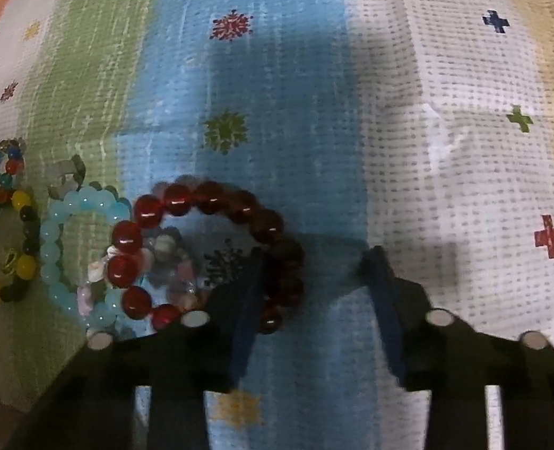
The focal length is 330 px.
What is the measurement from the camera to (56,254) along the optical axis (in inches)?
5.71

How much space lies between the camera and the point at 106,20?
0.541ft

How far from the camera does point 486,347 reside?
6.6 cm

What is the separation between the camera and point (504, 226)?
112 mm

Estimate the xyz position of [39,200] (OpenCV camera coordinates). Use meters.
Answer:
(-0.139, -0.008, 0.152)

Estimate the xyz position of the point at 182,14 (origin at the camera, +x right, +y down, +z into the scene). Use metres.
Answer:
(-0.059, -0.117, 0.153)

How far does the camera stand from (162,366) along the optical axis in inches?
2.69

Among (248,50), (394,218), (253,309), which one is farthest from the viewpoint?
(248,50)

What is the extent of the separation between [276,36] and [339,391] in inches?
6.32

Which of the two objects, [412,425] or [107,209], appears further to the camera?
[107,209]

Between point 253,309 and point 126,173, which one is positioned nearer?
point 253,309

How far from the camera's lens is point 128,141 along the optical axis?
14.5 cm

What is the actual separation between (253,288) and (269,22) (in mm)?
128

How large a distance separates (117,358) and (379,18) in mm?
175

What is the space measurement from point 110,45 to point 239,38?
8.8cm

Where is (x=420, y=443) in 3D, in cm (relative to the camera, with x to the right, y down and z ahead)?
(5.4, 9.4, 10.4)

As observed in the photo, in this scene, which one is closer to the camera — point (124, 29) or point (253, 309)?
point (253, 309)

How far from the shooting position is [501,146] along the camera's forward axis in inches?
4.56

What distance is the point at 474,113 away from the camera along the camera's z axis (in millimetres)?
119

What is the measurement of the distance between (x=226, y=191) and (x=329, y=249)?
0.047 metres

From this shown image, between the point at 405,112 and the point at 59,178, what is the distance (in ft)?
0.593

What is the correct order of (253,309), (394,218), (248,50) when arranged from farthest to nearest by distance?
1. (248,50)
2. (394,218)
3. (253,309)

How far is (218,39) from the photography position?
0.475ft
